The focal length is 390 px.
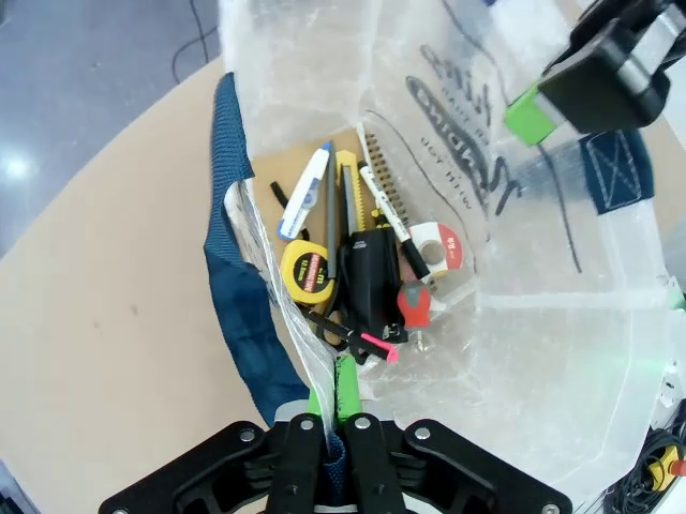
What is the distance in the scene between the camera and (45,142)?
3.861 ft

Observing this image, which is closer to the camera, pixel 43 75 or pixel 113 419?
pixel 113 419

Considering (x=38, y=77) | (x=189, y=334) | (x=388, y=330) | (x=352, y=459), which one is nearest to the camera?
(x=352, y=459)

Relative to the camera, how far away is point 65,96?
1.193 m

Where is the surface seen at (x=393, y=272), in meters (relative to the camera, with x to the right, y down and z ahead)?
(0.048, 0.009, 0.359)

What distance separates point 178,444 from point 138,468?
7.2cm

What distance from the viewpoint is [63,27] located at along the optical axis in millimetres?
1205

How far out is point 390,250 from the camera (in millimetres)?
361

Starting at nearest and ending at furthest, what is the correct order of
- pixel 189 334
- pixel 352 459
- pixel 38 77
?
pixel 352 459, pixel 189 334, pixel 38 77

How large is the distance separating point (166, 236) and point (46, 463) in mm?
375

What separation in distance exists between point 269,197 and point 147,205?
5.97 inches

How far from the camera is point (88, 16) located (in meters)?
1.219

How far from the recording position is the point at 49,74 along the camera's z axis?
1188 millimetres

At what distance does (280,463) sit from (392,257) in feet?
0.948

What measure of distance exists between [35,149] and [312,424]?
170.7cm

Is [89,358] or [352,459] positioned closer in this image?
[352,459]

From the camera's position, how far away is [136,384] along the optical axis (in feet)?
1.285

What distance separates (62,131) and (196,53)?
24.39 inches

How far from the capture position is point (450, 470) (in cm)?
8.5

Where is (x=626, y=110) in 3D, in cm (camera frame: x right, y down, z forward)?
(7.9, -4.2, 8.1)

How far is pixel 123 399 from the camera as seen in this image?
38.9 centimetres

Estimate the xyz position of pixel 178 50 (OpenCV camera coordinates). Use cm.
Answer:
(-63.0, -81.5, 124.7)

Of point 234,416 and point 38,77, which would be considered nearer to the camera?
point 234,416
